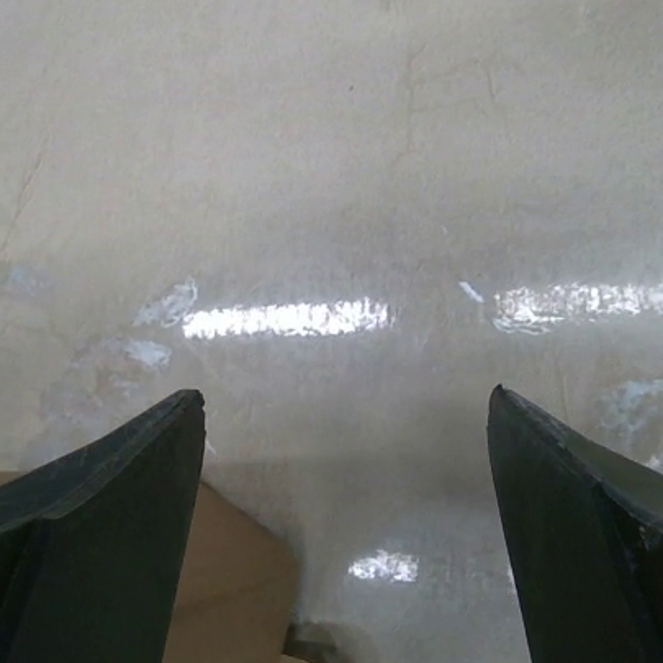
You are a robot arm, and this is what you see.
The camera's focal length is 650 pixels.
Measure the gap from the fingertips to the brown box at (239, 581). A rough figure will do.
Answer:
Around 0.08 meters, I'd say.
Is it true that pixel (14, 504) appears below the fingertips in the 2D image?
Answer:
Yes.
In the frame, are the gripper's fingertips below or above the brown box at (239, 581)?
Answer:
In the frame, the gripper's fingertips are above the brown box at (239, 581).
